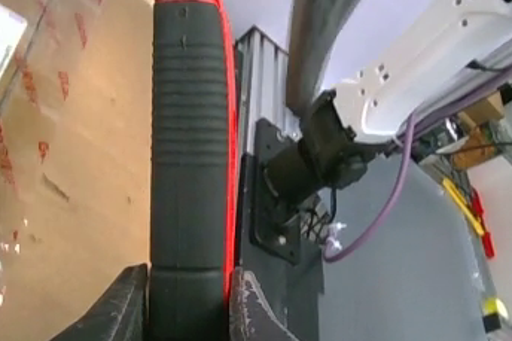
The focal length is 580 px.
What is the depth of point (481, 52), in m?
0.492
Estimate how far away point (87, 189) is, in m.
0.240
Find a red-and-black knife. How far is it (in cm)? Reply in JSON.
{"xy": [189, 119], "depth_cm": 12.0}
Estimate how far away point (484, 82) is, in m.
0.880
